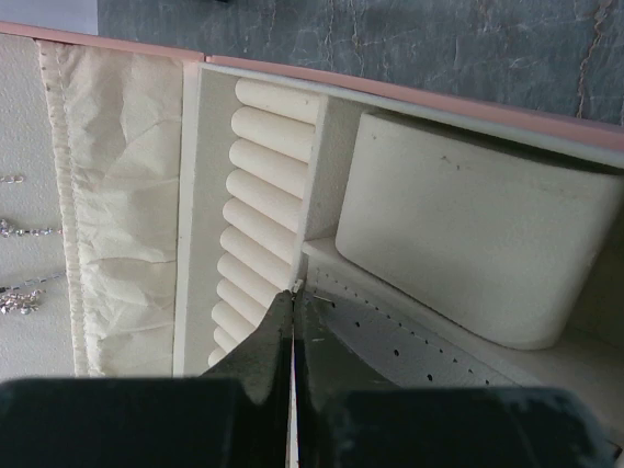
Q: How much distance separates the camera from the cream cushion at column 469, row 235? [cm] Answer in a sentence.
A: The distance from the camera to the cream cushion at column 469, row 235 is 10.1 centimetres.
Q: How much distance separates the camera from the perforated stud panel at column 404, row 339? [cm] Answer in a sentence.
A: The distance from the camera to the perforated stud panel at column 404, row 339 is 12.2 centimetres.
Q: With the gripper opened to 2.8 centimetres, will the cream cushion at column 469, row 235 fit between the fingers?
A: No.
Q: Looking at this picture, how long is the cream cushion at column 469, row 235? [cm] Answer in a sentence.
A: Physically, the cream cushion at column 469, row 235 is about 6.7 centimetres in length.
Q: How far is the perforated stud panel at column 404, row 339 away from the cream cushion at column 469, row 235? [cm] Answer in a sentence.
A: The direct distance between the perforated stud panel at column 404, row 339 and the cream cushion at column 469, row 235 works out to 3.7 centimetres.
